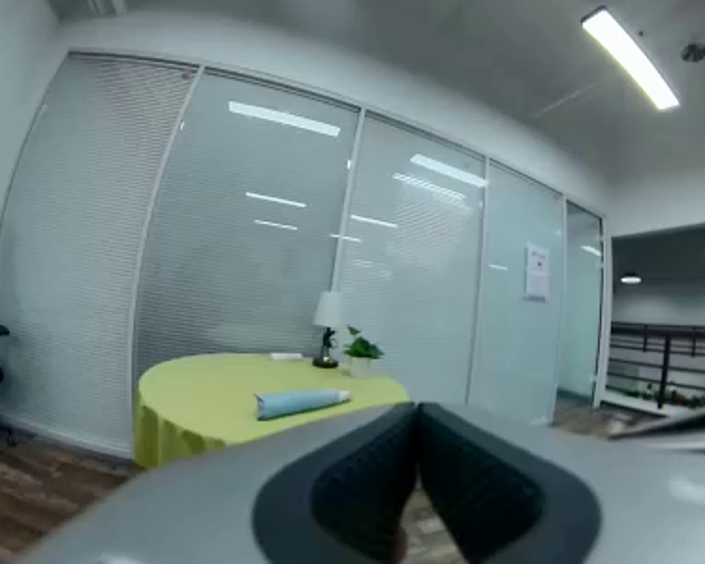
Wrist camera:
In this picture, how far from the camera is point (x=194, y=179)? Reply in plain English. It's roughly 1.51 metres from the lens.
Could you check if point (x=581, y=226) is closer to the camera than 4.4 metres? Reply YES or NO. YES
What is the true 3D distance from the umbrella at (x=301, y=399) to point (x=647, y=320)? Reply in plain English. 4.15 metres or so.
